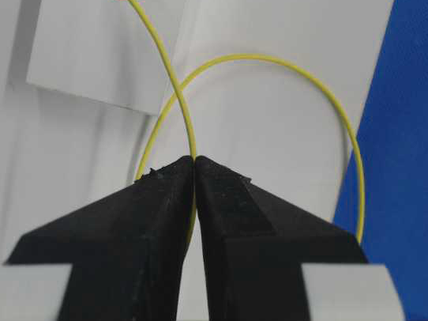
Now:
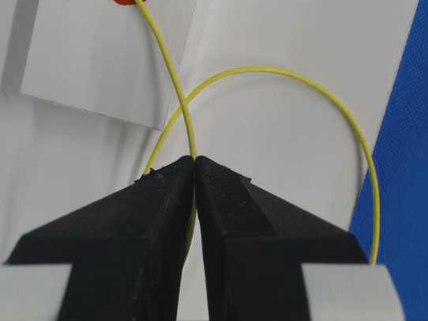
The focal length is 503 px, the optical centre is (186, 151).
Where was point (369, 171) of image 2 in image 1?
[354, 153]
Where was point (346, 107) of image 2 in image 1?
[331, 92]
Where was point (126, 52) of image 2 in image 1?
[123, 43]
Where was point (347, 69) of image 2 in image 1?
[332, 56]
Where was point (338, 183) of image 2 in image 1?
[325, 164]
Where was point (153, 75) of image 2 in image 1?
[148, 64]
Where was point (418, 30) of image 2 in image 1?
[398, 19]
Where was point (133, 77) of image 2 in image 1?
[129, 66]
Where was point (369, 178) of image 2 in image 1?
[355, 159]
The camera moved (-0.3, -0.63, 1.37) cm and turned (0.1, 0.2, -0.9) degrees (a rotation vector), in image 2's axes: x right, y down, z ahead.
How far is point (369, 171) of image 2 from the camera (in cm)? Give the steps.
Same point in image 1: (354, 153)
Lens distortion: small
Without the rotation = (354, 153) rotated by (-0.1, -0.2, 0.9) degrees = (352, 156)
Parallax in x = 352 - 369 = -17 px
Pixels from centre = 352 - 186 = 166 px
Depth = (focal length · move right - pixels from centre · move ahead) / parallax = (503 · (-0.3) - 166 · 1.37) / (-17) = (-150.9 - 227.42) / (-17) = -378.32 / (-17) = 22.3 cm
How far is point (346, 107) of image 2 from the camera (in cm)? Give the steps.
Same point in image 1: (331, 92)
Lens distortion: small
Without the rotation = (331, 92) rotated by (-0.1, -0.2, 0.9) degrees = (330, 95)
Parallax in x = 330 - 346 = -16 px
Pixels from centre = 330 - 186 = 144 px
Depth = (focal length · move right - pixels from centre · move ahead) / parallax = (503 · (-0.3) - 144 · 1.37) / (-16) = (-150.9 - 197.28) / (-16) = -348.18 / (-16) = 21.8 cm
